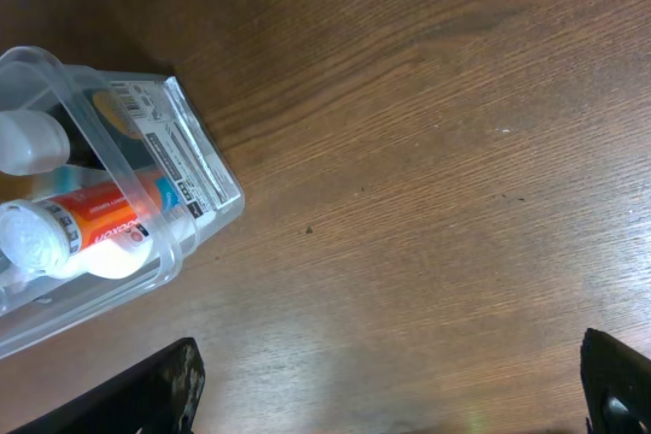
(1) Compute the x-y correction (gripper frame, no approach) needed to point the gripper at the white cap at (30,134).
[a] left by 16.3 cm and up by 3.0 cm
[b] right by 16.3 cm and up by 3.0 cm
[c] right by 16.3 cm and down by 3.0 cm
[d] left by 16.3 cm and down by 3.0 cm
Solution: a
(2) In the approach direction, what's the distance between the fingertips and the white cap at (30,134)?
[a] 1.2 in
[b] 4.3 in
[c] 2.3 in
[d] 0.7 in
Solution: b
